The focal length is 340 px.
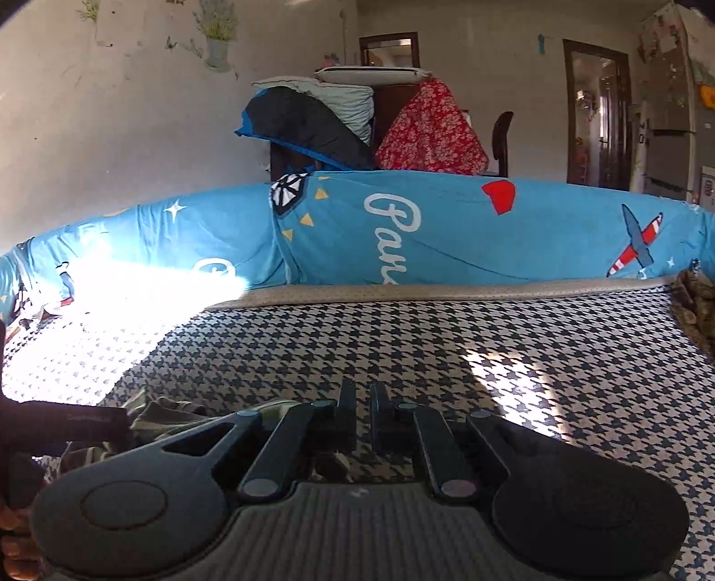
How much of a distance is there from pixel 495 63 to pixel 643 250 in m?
3.505

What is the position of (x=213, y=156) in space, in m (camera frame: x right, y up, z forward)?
(-0.615, 0.583, 1.272)

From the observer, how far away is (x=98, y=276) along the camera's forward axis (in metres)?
0.520

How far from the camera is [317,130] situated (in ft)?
3.948

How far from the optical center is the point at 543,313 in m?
0.412

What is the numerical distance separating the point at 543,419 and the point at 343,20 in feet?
10.158

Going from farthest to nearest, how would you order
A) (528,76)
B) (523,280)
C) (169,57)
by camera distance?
(528,76) > (169,57) > (523,280)

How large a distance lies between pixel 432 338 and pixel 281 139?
1.095 metres

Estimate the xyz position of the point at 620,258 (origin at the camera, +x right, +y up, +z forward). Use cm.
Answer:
(47.2, 6.4, 46.7)

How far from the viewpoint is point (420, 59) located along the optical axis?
9.992ft

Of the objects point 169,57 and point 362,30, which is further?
point 362,30

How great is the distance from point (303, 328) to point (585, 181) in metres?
4.406

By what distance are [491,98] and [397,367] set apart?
372.6 centimetres

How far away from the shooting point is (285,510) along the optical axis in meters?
0.047

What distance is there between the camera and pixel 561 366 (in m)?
0.318

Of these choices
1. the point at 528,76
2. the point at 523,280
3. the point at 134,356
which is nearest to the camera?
the point at 134,356

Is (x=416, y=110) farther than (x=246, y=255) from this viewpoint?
Yes

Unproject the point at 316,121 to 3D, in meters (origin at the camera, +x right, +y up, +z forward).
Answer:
(-0.159, 0.659, 1.191)

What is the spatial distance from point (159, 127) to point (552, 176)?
3751 mm

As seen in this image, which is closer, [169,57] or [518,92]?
[169,57]

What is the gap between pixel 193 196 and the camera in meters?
0.509

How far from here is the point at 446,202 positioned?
1.558 ft

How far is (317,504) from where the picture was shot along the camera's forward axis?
49mm
